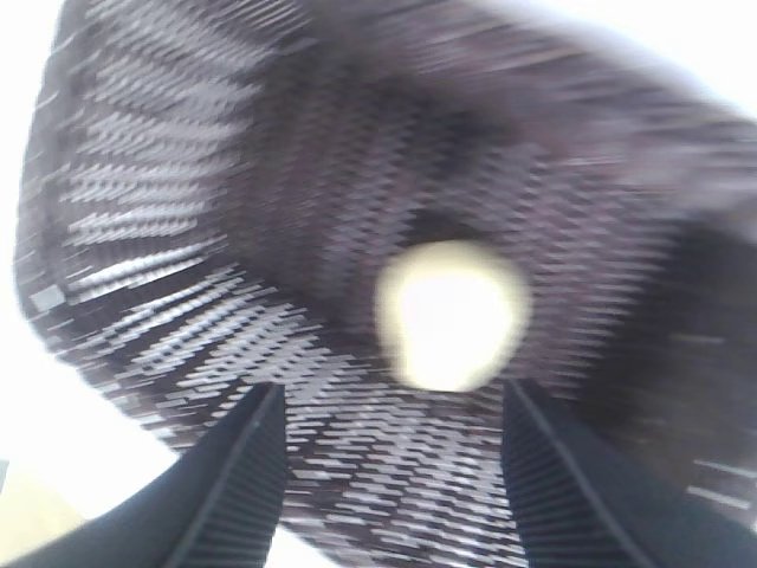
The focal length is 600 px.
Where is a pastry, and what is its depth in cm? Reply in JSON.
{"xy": [450, 312], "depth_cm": 26.1}
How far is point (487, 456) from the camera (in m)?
0.258
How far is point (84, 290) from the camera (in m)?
0.245
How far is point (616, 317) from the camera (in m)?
0.238
